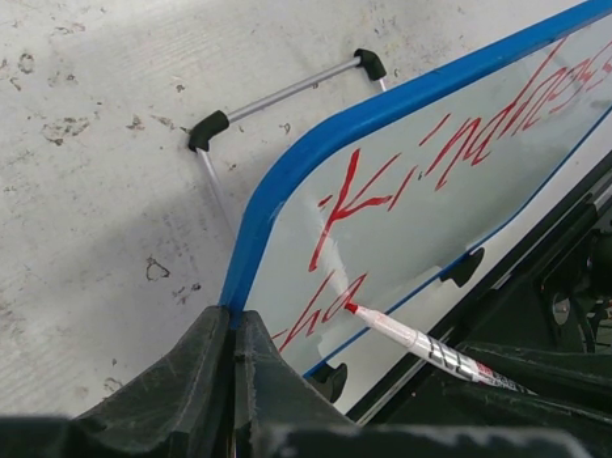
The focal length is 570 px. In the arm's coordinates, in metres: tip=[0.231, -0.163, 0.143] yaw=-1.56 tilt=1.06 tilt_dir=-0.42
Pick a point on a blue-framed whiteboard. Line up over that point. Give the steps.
Blue-framed whiteboard: pixel (409, 177)
Where the gripper would land: (69, 299)
Error right in the image ≈ 0.050 m
Error up in the image ≈ 0.041 m
Image right, in the arm's axes = (cos(yaw), sin(yaw)) = (cos(-1.56), sin(-1.56)) = (0.011, -1.000)
Image up, in the arm's axes = (-sin(yaw), cos(yaw)) = (1.000, 0.011)
Move = error right × image right + error up × image up = 0.050 × (0.011, -1.000) + 0.041 × (1.000, 0.011) = (0.042, -0.050) m
New position = tip + move = (0.231, -0.163) + (0.042, -0.050) = (0.273, -0.213) m
Distance to move = √(0.042² + (-0.050)²) = 0.065 m
Lined up to begin with (within 0.02 m)? 0.065 ≥ 0.02, so no
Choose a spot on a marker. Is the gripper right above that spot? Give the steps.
Marker: pixel (439, 353)
Where the gripper would land: (69, 299)
Error right in the image ≈ 0.129 m
Error up in the image ≈ -0.022 m
Image right, in the arm's axes = (cos(yaw), sin(yaw)) = (cos(-1.56), sin(-1.56)) = (0.011, -1.000)
Image up, in the arm's axes = (-sin(yaw), cos(yaw)) = (1.000, 0.011)
Move = error right × image right + error up × image up = 0.129 × (0.011, -1.000) + (-0.022) × (1.000, 0.011) = (-0.021, -0.129) m
New position = tip + move = (0.231, -0.163) + (-0.021, -0.129) = (0.210, -0.292) m
Distance to move = √((-0.021)² + (-0.129)²) = 0.131 m
Lined up (within 0.02 m)? 0.131 ≥ 0.02, so no
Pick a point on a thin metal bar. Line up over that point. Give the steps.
Thin metal bar: pixel (336, 71)
Where the gripper would land: (69, 299)
Error right in the image ≈ 0.162 m
Error up in the image ≈ 0.139 m
Image right, in the arm's axes = (cos(yaw), sin(yaw)) = (cos(-1.56), sin(-1.56)) = (0.011, -1.000)
Image up, in the arm's axes = (-sin(yaw), cos(yaw)) = (1.000, 0.011)
Move = error right × image right + error up × image up = 0.162 × (0.011, -1.000) + 0.139 × (1.000, 0.011) = (0.141, -0.160) m
New position = tip + move = (0.231, -0.163) + (0.141, -0.160) = (0.372, -0.323) m
Distance to move = √(0.141² + (-0.160)²) = 0.213 m
Lined up to begin with (within 0.02 m)? 0.213 ≥ 0.02, so no
